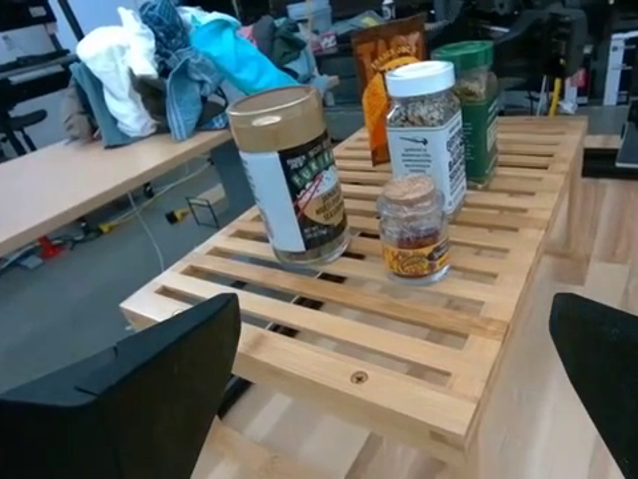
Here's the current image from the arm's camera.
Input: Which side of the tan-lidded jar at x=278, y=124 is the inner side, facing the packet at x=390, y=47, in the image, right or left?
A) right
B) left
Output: A) right
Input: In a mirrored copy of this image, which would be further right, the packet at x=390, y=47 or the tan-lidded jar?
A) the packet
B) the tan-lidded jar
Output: B) the tan-lidded jar
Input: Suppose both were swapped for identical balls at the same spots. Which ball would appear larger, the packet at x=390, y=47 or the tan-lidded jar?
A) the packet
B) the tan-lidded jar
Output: B) the tan-lidded jar
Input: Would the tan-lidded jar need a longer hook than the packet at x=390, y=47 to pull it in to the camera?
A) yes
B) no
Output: B) no
